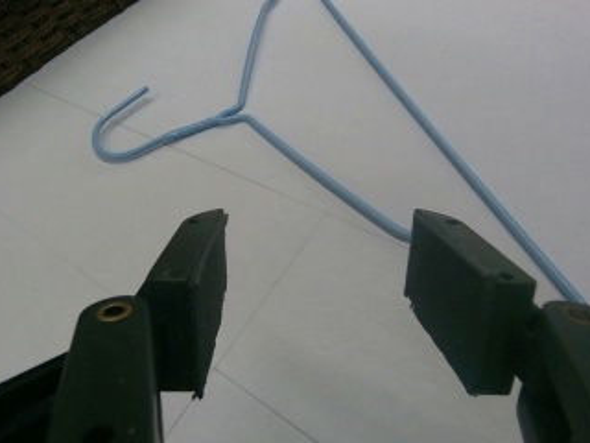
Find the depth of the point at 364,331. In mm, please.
170 mm
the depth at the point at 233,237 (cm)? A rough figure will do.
21 cm
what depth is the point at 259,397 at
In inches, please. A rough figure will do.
6 in
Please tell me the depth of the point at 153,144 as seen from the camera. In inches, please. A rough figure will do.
10 in
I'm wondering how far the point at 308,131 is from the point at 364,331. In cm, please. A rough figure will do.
13 cm
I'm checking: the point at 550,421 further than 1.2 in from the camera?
Yes
